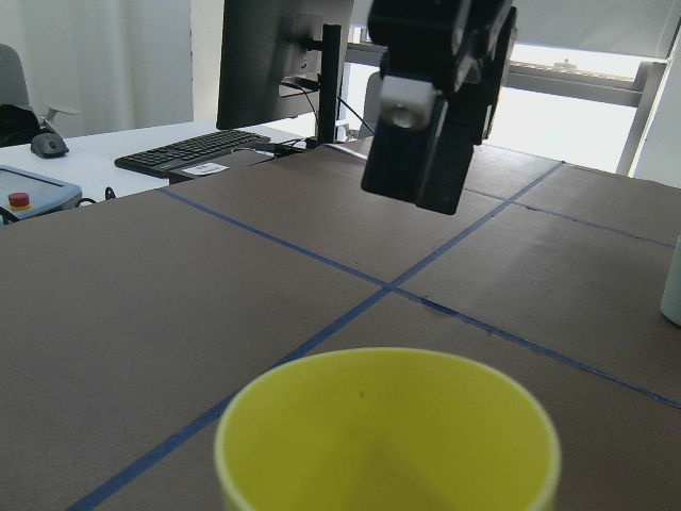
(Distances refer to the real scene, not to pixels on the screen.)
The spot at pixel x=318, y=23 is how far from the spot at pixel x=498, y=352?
about 0.906 m
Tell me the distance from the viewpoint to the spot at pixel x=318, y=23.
about 1.091 m
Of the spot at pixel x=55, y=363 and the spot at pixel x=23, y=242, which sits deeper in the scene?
the spot at pixel x=23, y=242
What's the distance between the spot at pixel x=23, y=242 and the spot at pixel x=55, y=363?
about 0.234 m
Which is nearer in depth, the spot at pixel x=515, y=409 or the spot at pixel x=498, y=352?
the spot at pixel x=515, y=409
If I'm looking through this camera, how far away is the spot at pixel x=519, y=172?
about 0.995 m
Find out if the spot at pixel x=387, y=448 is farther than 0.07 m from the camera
yep
